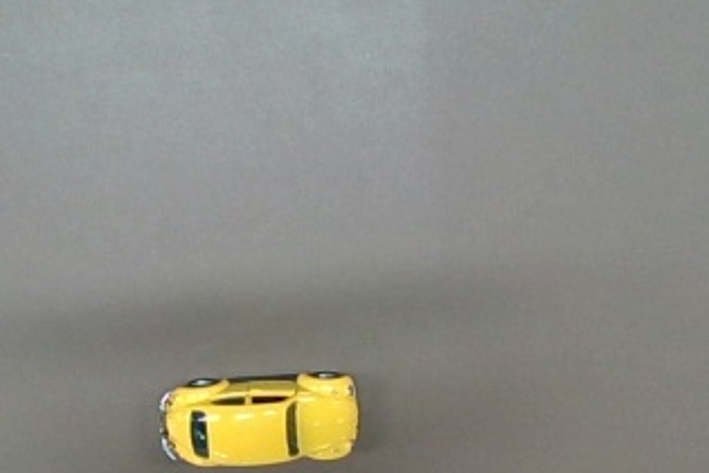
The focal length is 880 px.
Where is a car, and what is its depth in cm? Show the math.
Location: (262, 424)
Edge pixels: (160, 426), (358, 416)
Apparent span = √((358 − 160)² + (426 − 416)²) = 198 px
Real span ≈ 10.9 cm
Distance from the camera = focal length × real span ÷ apparent span = 880 × 10.9 ÷ 198 = 48.4 cm
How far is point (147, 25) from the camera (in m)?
0.449
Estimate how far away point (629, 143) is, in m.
0.472
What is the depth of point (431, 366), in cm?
49.5
